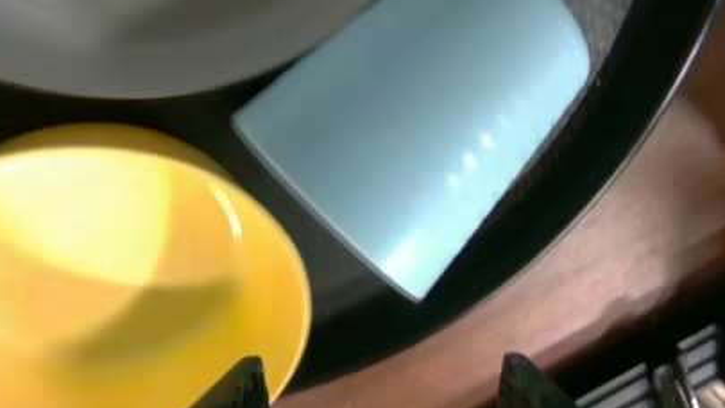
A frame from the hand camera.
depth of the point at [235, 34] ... 6.9 inches
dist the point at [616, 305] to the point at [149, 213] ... 9.5 inches
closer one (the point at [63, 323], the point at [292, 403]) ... The point at [63, 323]
